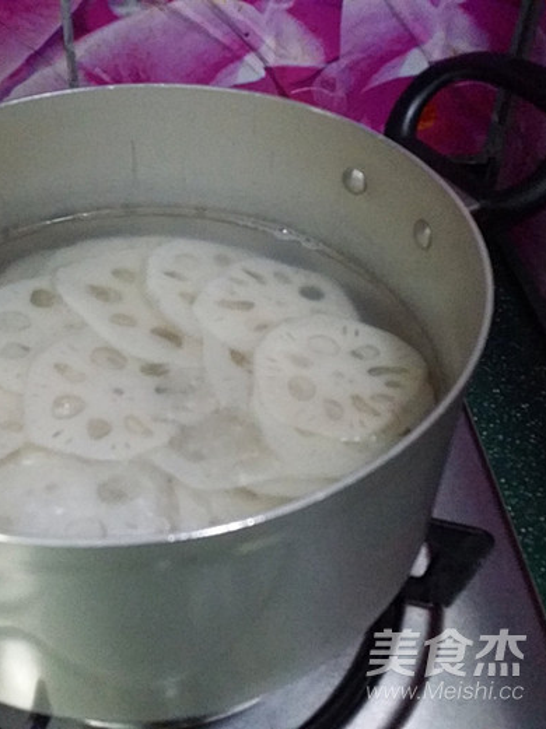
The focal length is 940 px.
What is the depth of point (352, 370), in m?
0.544
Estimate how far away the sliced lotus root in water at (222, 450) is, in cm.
50.7
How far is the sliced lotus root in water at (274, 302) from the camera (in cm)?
60.9
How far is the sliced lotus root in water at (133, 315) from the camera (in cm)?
60.9
